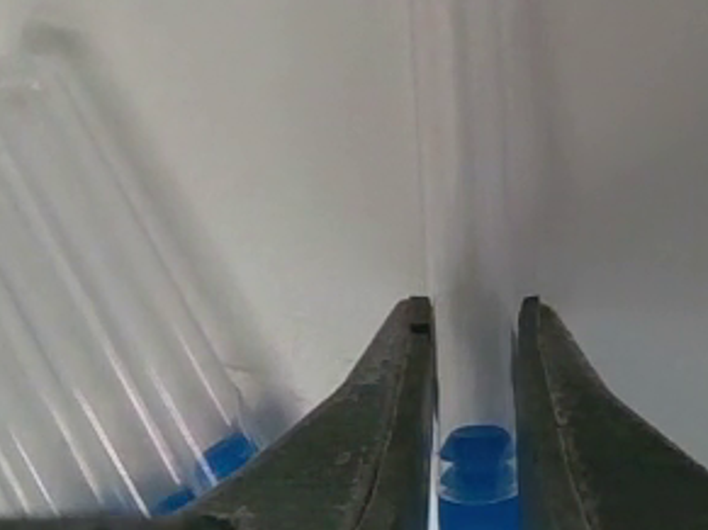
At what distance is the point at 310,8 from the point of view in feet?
0.509

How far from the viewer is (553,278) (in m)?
0.153

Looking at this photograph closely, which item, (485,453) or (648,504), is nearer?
(648,504)

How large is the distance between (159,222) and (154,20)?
31mm

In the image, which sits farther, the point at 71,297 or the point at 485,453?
the point at 71,297

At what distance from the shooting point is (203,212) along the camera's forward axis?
0.166 metres

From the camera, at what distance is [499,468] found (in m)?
0.142

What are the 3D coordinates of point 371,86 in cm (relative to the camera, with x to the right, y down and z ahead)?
(0.3, -2.6, 15.5)

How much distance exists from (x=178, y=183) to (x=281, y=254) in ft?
0.063

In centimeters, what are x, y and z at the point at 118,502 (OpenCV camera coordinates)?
(-3.7, 3.8, 17.8)

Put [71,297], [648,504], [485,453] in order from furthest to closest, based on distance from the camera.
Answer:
[71,297]
[485,453]
[648,504]

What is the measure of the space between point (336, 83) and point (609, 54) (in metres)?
0.040

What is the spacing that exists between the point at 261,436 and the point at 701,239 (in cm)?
7.5

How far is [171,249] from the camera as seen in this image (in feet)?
0.551

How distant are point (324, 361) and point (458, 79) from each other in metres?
0.048

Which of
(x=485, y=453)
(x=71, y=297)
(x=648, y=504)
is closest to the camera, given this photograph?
(x=648, y=504)

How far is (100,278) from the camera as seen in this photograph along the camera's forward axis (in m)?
0.172

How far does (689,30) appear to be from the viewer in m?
0.141

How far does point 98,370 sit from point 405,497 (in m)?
0.098

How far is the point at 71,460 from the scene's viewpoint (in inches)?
7.05

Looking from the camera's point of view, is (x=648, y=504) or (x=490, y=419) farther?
(x=490, y=419)

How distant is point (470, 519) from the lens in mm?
139

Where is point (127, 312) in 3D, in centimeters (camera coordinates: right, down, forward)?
(-3.5, 0.7, 17.2)
